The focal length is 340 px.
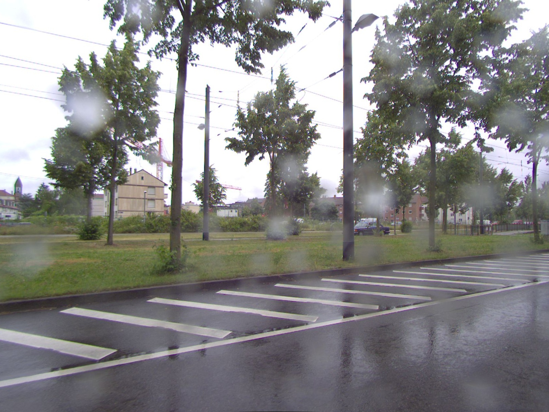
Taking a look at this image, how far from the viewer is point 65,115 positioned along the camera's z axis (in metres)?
16.4

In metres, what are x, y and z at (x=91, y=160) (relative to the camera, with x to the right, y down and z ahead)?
(-14.31, -3.43, 26.57)

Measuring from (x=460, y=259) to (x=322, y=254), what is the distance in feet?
16.7

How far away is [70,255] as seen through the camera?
34.3 ft

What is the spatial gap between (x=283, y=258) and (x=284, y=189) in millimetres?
28604

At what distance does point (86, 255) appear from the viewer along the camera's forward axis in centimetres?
1009

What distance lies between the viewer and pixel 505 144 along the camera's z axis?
2090cm

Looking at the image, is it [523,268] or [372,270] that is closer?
[372,270]

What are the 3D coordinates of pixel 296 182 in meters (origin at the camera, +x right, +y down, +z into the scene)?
(2.48, -2.55, 37.34)

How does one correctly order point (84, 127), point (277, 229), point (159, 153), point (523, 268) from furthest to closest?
point (277, 229), point (159, 153), point (84, 127), point (523, 268)

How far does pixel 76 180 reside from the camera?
27.1 meters

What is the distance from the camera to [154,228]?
38.8 metres

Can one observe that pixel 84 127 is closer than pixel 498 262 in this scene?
No

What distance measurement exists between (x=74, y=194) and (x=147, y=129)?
6240 cm

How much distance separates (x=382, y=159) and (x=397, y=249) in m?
15.1

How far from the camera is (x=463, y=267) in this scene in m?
9.57

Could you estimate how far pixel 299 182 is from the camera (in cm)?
3738

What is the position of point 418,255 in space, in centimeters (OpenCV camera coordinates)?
(465, 154, 1087)

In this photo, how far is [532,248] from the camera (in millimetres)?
15418

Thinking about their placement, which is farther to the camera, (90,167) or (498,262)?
(90,167)

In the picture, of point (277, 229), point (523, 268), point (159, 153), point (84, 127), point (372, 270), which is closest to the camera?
point (372, 270)

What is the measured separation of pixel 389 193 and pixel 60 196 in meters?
62.4

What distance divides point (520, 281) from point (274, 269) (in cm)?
560
